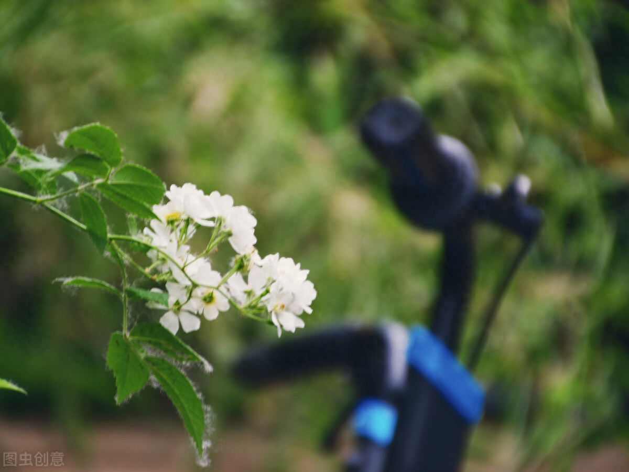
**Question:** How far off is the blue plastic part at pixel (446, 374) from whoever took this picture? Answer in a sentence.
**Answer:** Seen from the camera, the blue plastic part at pixel (446, 374) lies at a depth of 68.4 centimeters.

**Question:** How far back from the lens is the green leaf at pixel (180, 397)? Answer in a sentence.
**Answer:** Judging by eye, the green leaf at pixel (180, 397) is 39.2 centimeters from the camera.

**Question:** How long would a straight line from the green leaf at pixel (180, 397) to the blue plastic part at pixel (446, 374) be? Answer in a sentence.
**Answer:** In the real scene, the green leaf at pixel (180, 397) and the blue plastic part at pixel (446, 374) are separated by 33.0 centimeters, point to point.

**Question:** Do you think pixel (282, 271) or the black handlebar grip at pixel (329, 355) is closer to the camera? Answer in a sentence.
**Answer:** Looking at pixel (282, 271) and the black handlebar grip at pixel (329, 355), the camera sits closer to pixel (282, 271).

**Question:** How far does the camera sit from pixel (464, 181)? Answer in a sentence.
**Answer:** Looking through the camera, pixel (464, 181) is about 66.1 centimeters away.

